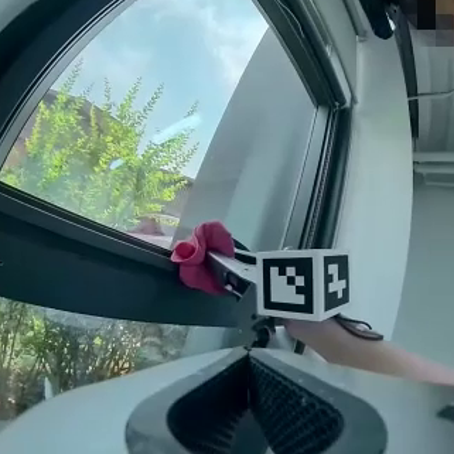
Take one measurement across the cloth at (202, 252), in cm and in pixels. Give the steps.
Actual size ≈ 9.6 cm
Endpoints: (195, 288), (209, 222)
Size in pixels = √((209 − 195)² + (288 − 222)²) = 67 px
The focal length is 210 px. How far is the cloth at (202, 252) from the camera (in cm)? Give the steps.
Depth = focal length × actual size / size in pixels = 210 × 9.6 / 67 = 30.1 cm
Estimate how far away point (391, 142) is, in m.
0.61
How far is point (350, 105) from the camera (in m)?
0.72
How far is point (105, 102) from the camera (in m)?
0.27
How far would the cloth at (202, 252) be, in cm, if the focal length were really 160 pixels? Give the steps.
Depth = focal length × actual size / size in pixels = 160 × 9.6 / 67 = 22.9 cm
